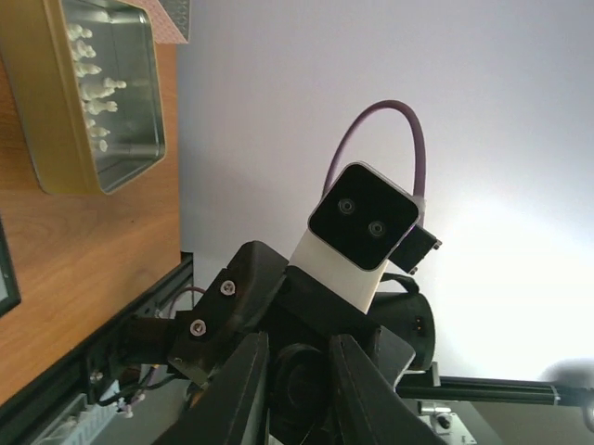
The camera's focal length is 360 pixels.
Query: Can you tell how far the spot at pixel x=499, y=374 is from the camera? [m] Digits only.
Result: 0.826
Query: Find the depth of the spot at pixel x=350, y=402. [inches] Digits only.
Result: 2.4
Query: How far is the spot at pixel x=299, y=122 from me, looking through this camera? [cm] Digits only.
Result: 76.1
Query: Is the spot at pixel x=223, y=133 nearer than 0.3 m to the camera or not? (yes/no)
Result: No.
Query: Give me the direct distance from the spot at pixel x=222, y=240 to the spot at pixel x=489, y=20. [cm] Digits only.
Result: 69.9
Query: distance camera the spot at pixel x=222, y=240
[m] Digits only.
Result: 0.807
